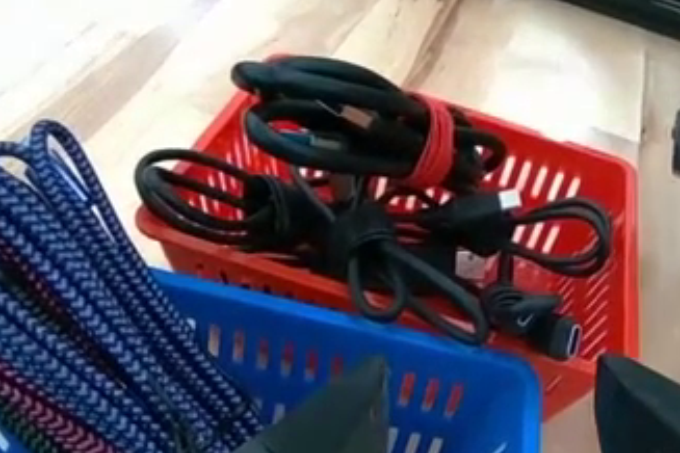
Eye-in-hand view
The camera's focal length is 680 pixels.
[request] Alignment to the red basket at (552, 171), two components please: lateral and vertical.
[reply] 3.6 cm right, 0.1 cm up.
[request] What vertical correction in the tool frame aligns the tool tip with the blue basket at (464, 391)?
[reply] 4.1 cm down.
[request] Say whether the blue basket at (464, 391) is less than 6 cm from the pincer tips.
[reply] No.
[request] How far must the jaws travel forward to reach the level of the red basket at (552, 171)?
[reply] Roughly 17.5 cm.
